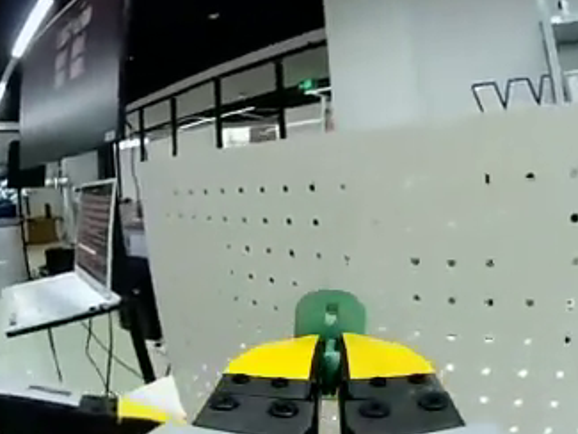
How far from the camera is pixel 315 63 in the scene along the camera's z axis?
365.0cm

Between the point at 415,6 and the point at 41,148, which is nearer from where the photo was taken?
the point at 41,148

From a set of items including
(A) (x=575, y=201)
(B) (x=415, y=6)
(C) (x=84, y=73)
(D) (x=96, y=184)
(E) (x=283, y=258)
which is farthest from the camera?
(B) (x=415, y=6)

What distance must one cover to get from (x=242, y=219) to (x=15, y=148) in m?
4.109

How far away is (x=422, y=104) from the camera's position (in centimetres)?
249.5

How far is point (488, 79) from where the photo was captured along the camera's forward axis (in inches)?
88.39

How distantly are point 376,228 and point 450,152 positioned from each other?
0.239 ft

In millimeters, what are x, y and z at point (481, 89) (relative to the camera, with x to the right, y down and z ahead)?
(1355, -870, 2296)

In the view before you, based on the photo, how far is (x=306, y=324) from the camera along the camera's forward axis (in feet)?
0.426

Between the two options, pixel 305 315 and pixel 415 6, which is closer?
pixel 305 315

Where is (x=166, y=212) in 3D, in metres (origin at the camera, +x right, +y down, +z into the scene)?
(-0.141, -0.002, 0.418)

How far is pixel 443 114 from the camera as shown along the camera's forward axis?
2499mm

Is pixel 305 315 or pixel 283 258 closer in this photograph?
pixel 305 315

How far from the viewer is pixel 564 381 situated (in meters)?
0.178

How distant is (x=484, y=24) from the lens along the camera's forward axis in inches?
85.65

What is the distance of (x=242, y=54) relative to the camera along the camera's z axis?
413.5 centimetres

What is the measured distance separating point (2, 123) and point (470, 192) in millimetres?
6603

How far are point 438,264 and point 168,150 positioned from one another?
546.2cm

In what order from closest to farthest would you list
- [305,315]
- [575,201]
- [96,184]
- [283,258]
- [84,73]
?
[305,315] → [575,201] → [283,258] → [84,73] → [96,184]

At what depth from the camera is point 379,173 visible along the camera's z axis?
242mm

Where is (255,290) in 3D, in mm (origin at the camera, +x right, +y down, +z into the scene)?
(-31, 68, 338)

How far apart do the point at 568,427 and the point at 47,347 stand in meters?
2.776

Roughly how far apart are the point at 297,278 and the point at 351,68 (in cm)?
269.5
